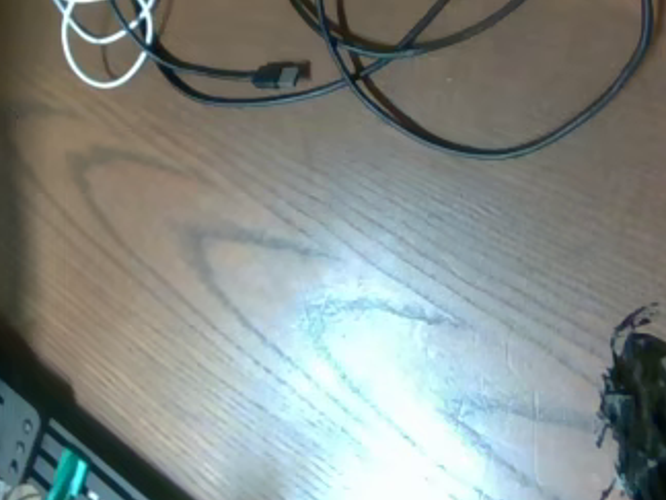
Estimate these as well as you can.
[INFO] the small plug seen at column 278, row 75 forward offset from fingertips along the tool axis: 32 cm
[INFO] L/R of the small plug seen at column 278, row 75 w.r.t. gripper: Right
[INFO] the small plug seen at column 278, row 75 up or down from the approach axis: Down
